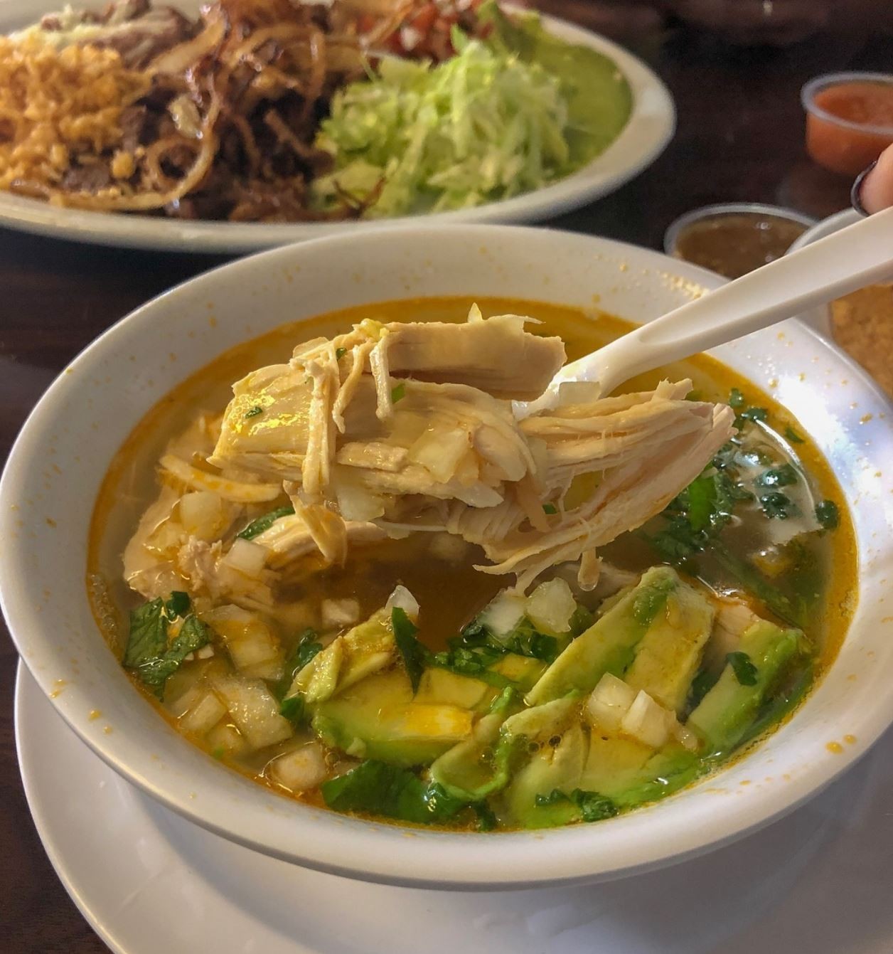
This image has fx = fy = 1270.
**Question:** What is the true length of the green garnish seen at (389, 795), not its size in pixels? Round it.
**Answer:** ~3 cm.

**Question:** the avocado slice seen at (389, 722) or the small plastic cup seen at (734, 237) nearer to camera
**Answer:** The avocado slice.

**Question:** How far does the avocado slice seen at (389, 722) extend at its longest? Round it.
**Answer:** ~3 cm.

